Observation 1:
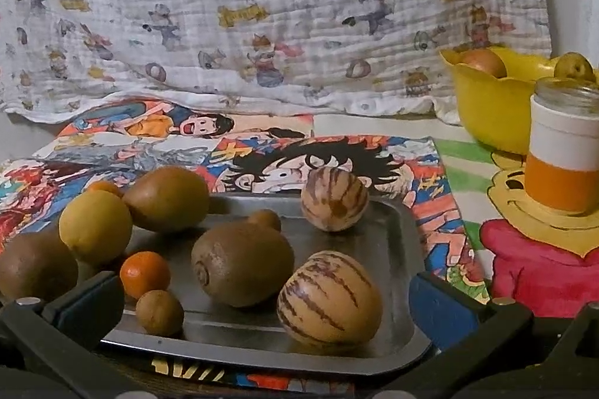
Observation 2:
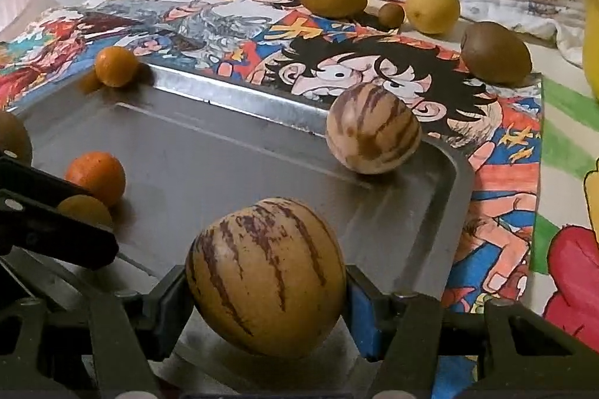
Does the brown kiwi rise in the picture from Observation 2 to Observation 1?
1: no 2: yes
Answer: 1
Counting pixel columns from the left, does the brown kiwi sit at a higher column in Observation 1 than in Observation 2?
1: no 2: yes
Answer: 1
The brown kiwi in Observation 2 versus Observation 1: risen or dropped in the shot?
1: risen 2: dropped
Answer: 1
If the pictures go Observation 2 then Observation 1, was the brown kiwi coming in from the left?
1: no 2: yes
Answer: 1
